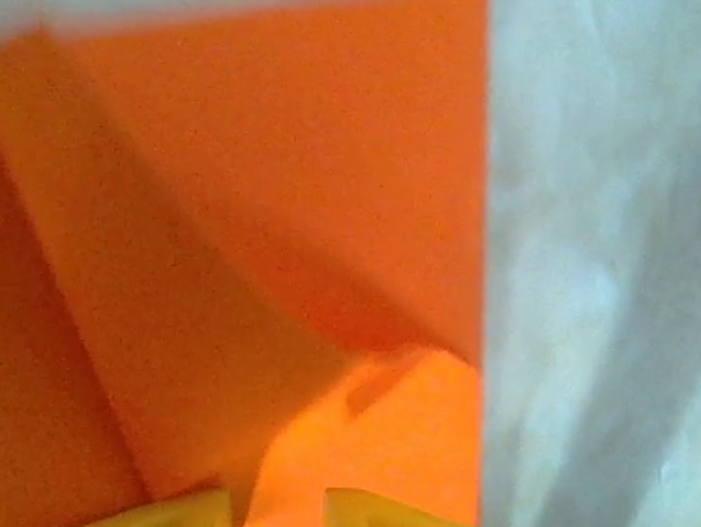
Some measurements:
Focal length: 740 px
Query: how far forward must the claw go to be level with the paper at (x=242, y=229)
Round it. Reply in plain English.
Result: The gripper's remaining advance to be level with the paper at (x=242, y=229) is 1 cm.
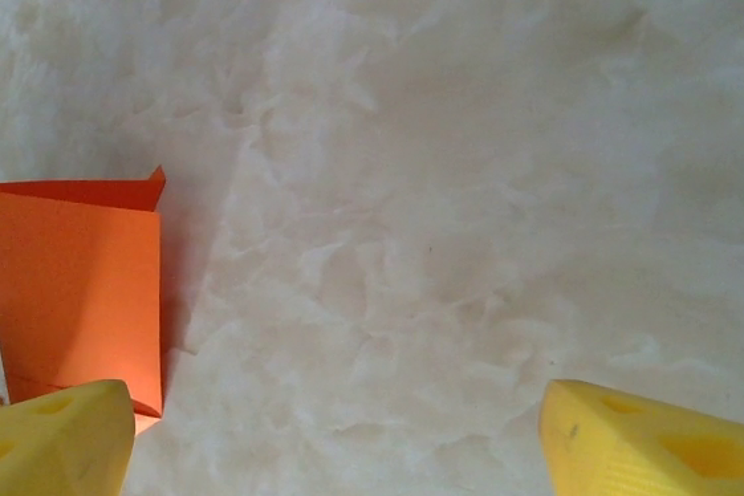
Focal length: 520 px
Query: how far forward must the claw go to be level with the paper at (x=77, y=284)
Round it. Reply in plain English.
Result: The gripper's remaining advance to be level with the paper at (x=77, y=284) is 13 cm.
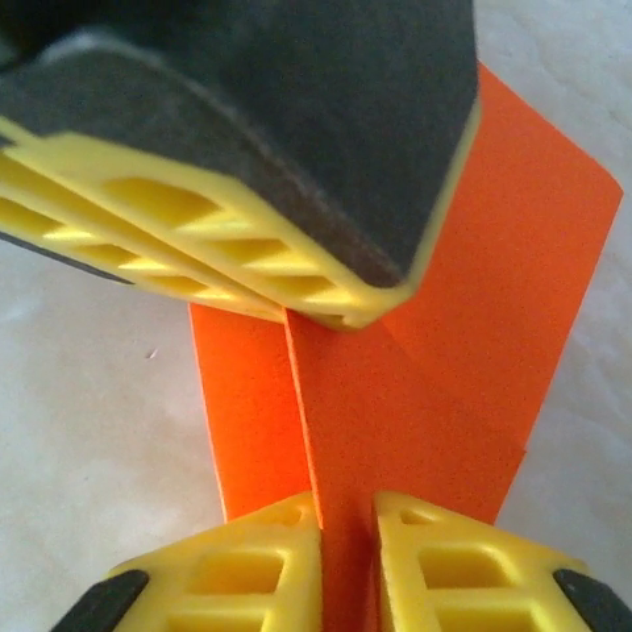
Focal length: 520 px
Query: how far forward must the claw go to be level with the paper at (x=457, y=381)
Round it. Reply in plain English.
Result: The gripper's remaining advance to be level with the paper at (x=457, y=381) is 4 cm.
